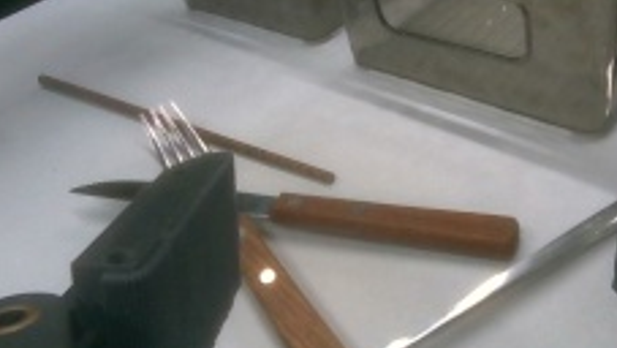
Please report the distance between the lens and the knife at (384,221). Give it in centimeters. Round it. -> 23 cm
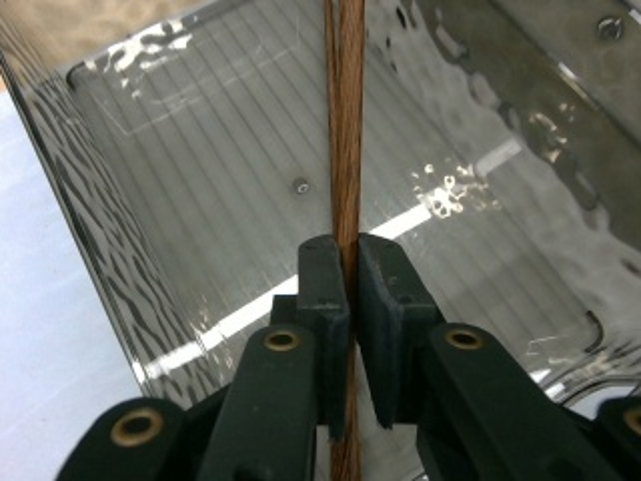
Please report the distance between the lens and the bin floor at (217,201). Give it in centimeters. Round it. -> 21 cm
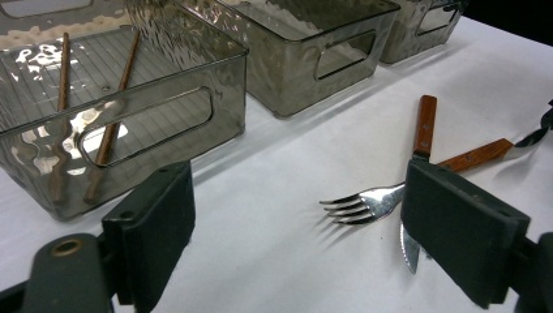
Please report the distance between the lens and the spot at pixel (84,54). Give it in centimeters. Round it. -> 31 cm
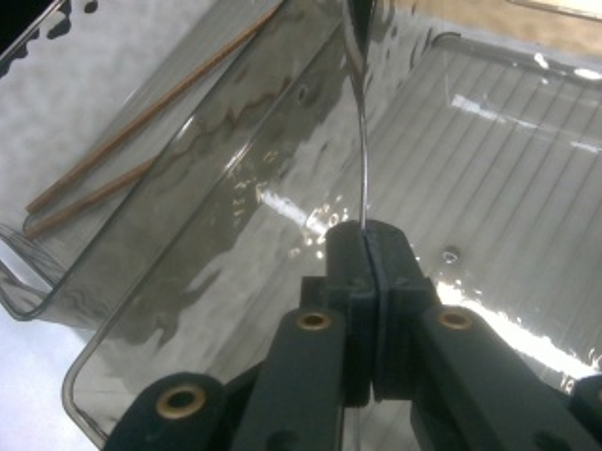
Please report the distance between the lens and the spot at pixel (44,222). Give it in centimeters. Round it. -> 28 cm
